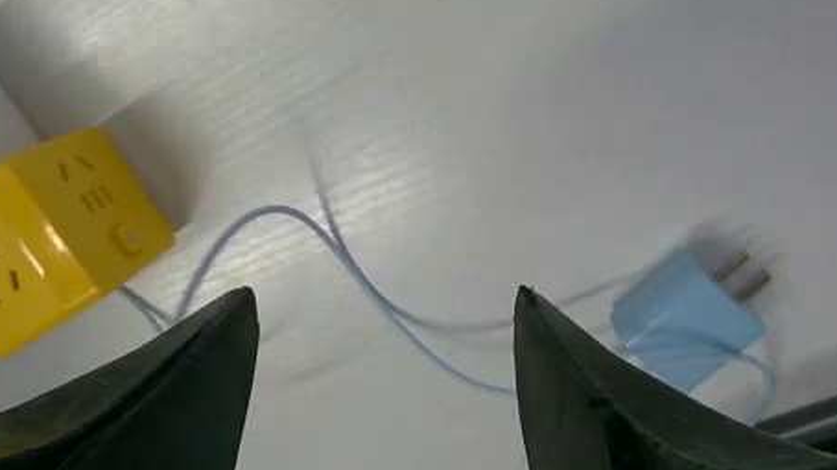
Centring the plug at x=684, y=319 horizontally in the photo means moving it to the left.
Toward the plug, the yellow cube at x=50, y=231 must move in the image in this vertical direction: down.
For the yellow cube at x=50, y=231 to get to the metal prong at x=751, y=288, it must be dragged across the image to the right.
